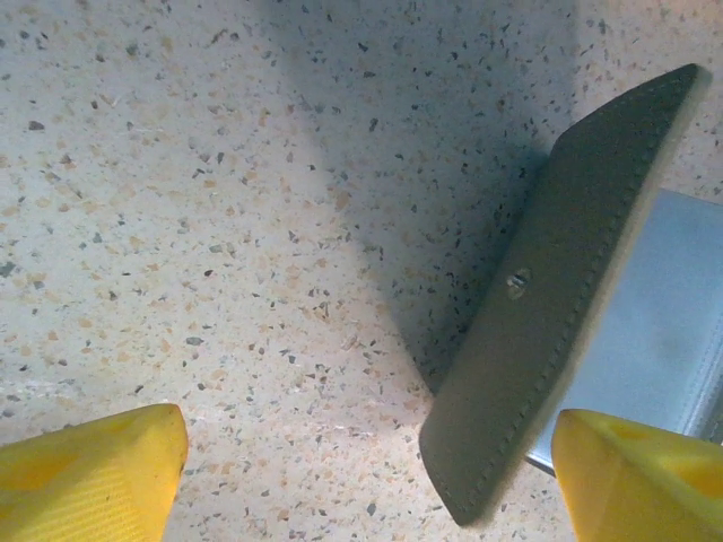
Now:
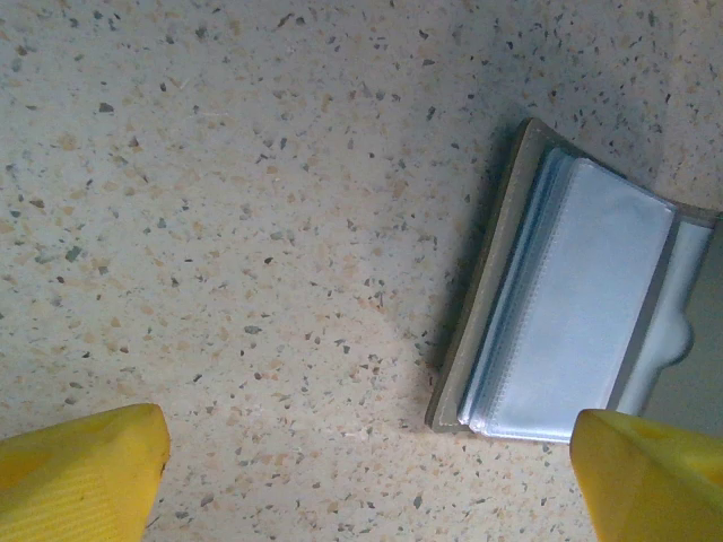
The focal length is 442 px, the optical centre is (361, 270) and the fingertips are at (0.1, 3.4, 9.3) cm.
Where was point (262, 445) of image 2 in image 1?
[208, 454]
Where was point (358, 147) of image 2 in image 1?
[298, 159]
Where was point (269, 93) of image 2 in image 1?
[204, 108]
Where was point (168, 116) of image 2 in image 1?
[101, 133]
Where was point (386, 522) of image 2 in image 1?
[339, 529]
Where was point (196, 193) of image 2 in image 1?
[132, 208]
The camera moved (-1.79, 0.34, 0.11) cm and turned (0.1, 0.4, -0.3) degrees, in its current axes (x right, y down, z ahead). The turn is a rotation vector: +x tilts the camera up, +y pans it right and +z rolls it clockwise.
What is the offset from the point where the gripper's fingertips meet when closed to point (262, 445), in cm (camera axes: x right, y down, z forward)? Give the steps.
In image 1: (208, 454)
Lens distortion: small
Without the rotation = (208, 454) rotated by (-0.1, -0.4, 0.3) degrees = (203, 455)
Disparity in x = 203 - 262 = -59 px
Pixels from centre = 203 - 361 = -158 px
Depth = (focal length * move right - pixels from centre * move ahead) / disparity = (442 * (-1.79) - (-158) * 0.11) / (-59) = (-791.18 - (-17.38)) / (-59) = -773.8 / (-59) = 13.1 cm
Right of the camera = (x - centre x) * depth / focal length = (262 - 361) * 13.1 / 442 = -2.9 cm
Down from the camera = (y - centre y) * depth / focal length = (445 - 270) * 13.1 / 442 = 5.2 cm
Offset = (right, down, depth) - fingertips = (-2.9, 5.2, 13.1) - (0.1, 3.4, 9.3) = (-3.0, 1.8, 3.8) cm
Would closing now pinch that exact spot? no
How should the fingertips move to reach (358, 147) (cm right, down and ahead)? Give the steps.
In image 1: (298, 159)
Lens distortion: small
Without the rotation = (298, 159) rotated by (-0.1, -0.4, 0.3) degrees = (295, 159)
Disparity in x = 295 - 358 = -63 px
Pixels from centre = 295 - 361 = -66 px
Depth = (focal length * move right - pixels from centre * move ahead) / disparity = (442 * (-1.79) - (-66) * 0.11) / (-63) = (-791.18 - (-7.26)) / (-63) = -783.92 / (-63) = 12.4 cm
Right of the camera = (x - centre x) * depth / focal length = (358 - 361) * 12.4 / 442 = -0.1 cm
Down from the camera = (y - centre y) * depth / focal length = (147 - 270) * 12.4 / 442 = -3.5 cm
Offset = (right, down, depth) - fingertips = (-0.1, -3.5, 12.4) - (0.1, 3.4, 9.3) = (-0.2, -6.9, 3.1) cm
Would closing now pinch that exact spot? no
